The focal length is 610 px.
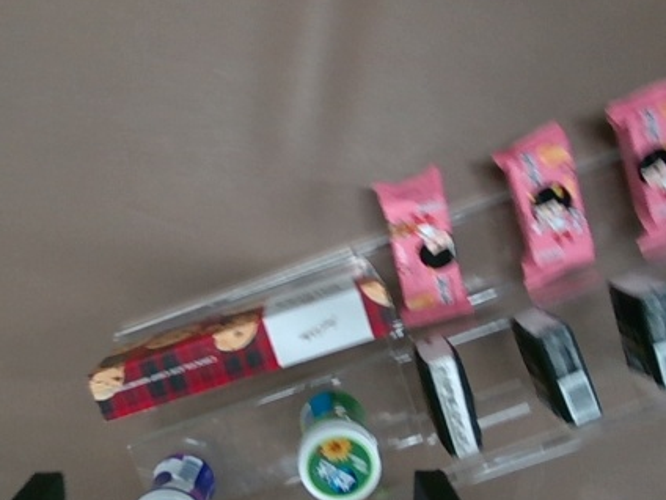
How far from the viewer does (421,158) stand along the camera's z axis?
0.556m

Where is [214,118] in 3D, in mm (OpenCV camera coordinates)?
(-108, -119, 546)

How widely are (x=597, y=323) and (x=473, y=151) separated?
0.619 ft

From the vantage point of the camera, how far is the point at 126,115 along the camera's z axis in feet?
1.778

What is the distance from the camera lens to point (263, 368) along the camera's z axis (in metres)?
0.451

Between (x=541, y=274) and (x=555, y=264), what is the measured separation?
1.4 cm

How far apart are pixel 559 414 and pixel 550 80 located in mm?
291

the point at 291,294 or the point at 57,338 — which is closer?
the point at 291,294

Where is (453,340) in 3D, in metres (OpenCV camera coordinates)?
(0.108, 0.083, 0.559)

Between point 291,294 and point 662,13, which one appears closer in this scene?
point 291,294

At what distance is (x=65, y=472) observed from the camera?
1.842 ft

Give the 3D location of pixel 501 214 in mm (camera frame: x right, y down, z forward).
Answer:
(151, -31, 561)

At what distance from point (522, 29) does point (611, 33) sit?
0.078 metres

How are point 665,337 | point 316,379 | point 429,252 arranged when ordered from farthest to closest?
point 316,379, point 429,252, point 665,337

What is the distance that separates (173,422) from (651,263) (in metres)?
0.448

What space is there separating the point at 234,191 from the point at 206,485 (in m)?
0.254

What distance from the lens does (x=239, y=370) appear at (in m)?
0.450

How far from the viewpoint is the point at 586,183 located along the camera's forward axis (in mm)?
563

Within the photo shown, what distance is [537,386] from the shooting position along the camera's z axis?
0.461 meters

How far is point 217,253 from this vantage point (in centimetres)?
55.4

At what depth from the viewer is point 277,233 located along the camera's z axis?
55.5 cm

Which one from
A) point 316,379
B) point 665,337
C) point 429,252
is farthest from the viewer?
point 316,379

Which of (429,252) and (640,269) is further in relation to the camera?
(640,269)
